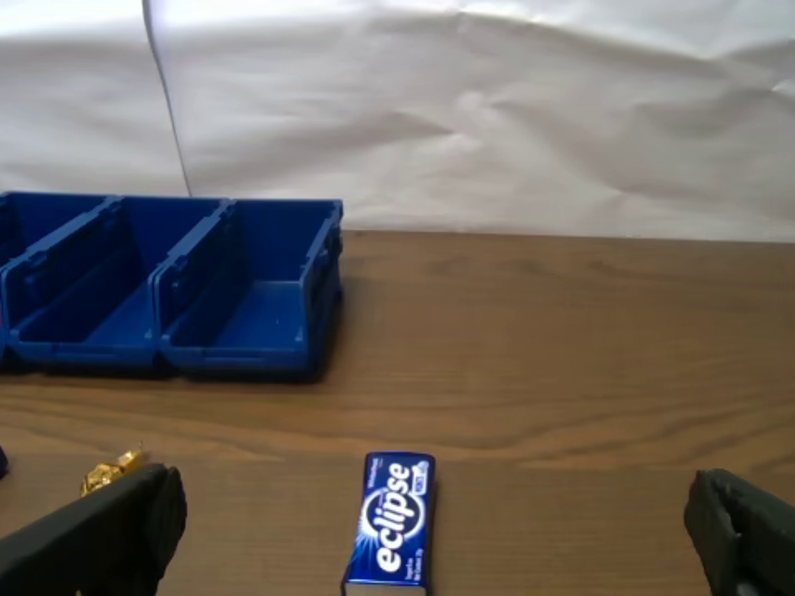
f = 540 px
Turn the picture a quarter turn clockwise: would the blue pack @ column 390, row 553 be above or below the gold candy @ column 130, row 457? below
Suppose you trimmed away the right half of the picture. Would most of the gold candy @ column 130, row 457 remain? yes
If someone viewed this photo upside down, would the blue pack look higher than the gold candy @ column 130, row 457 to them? yes
